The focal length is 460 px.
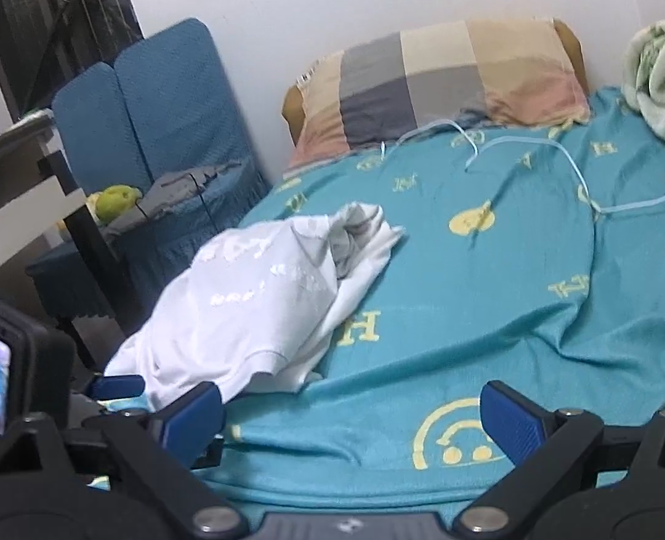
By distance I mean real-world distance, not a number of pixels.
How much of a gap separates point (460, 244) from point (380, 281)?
4.13 inches

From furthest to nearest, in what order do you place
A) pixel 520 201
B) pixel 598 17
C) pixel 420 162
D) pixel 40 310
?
pixel 40 310 > pixel 598 17 > pixel 420 162 > pixel 520 201

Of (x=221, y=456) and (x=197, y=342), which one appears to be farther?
(x=197, y=342)

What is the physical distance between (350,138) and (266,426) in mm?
823

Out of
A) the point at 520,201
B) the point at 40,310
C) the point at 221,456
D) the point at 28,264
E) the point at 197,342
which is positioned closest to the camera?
the point at 221,456

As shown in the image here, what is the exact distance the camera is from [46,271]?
4.020ft

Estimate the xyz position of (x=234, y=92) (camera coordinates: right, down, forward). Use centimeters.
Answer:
(-32.2, -57.8, 138.6)

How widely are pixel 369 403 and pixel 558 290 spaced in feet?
0.668

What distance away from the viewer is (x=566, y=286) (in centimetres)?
37.8

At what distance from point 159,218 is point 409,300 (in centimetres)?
86.3

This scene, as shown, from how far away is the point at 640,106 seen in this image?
61.8 cm

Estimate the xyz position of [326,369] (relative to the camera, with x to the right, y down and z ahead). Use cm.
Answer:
(-0.5, 8.2, 37.3)

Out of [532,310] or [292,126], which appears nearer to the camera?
[532,310]

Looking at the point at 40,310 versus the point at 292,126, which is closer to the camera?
the point at 292,126

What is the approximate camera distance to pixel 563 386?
0.939 ft

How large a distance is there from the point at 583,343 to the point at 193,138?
1.362 meters

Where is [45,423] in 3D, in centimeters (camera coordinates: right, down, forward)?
(-6.1, 3.2, 7.9)

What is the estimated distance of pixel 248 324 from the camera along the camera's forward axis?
1.242 ft

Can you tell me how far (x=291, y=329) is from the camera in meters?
0.365

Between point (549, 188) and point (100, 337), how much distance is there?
1610 millimetres

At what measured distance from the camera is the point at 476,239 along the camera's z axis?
507mm

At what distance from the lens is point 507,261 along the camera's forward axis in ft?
1.467

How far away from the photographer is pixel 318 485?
0.262 meters
